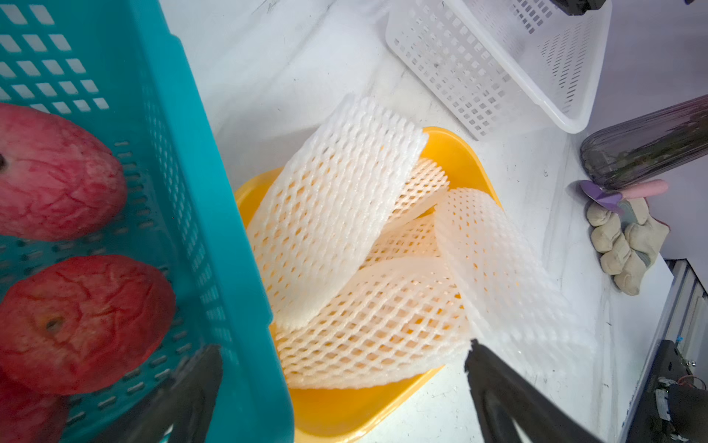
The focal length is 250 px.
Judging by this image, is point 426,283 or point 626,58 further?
point 626,58

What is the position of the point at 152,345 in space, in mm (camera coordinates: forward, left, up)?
(141, 111, -67)

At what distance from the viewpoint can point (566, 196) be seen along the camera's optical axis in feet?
1.326

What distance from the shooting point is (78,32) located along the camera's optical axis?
0.467 feet

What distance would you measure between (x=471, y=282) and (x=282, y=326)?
11.9 centimetres

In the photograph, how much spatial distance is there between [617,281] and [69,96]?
26.46 inches

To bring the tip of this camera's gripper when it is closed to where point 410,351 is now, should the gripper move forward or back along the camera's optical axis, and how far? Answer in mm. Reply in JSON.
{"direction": "forward", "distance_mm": 58}

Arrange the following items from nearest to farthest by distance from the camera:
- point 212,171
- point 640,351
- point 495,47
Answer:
1. point 212,171
2. point 495,47
3. point 640,351

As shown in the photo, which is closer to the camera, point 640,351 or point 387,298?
point 387,298

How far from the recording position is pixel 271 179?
0.537ft

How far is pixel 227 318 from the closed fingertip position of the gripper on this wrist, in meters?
0.055

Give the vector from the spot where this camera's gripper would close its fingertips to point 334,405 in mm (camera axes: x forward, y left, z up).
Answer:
(67, 9, -64)

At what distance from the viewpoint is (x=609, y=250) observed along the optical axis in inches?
15.23

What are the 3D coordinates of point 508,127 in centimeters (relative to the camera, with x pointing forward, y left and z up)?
(29.6, -19.0, 10.2)

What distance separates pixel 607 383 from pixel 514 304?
369 millimetres

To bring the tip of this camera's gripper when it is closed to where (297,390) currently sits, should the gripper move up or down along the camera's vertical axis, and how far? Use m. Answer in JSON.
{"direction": "down", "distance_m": 0.059}

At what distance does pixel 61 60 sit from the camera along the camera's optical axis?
0.150 metres

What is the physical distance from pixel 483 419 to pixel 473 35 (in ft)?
0.898

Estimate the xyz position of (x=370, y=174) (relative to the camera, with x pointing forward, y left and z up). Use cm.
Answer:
(14.3, -1.3, 2.4)

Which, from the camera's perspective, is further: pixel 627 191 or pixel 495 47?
pixel 627 191

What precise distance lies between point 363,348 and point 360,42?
0.324 metres

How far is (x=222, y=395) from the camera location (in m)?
0.142

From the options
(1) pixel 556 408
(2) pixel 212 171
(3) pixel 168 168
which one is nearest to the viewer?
(1) pixel 556 408

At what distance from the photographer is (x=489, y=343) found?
5.08 inches

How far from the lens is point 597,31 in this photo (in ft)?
1.110

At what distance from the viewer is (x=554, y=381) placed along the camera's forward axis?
301 mm

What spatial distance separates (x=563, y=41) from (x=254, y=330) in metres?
0.552
